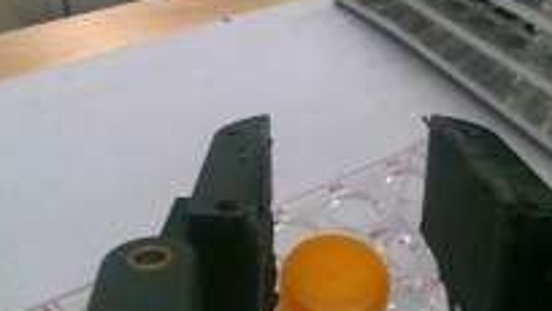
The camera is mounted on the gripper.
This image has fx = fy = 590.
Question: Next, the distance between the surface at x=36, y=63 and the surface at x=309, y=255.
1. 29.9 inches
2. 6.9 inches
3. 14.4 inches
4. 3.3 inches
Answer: 3.

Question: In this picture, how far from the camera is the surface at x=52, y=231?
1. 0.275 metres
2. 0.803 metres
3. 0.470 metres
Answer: 1.

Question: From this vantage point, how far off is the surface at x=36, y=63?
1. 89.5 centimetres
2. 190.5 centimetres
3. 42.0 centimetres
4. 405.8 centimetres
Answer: 3.

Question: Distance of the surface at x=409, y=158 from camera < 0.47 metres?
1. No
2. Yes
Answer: 2.

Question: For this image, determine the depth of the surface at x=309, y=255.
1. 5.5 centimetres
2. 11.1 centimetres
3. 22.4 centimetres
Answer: 2.

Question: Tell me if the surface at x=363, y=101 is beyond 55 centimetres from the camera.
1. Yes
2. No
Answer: 2.

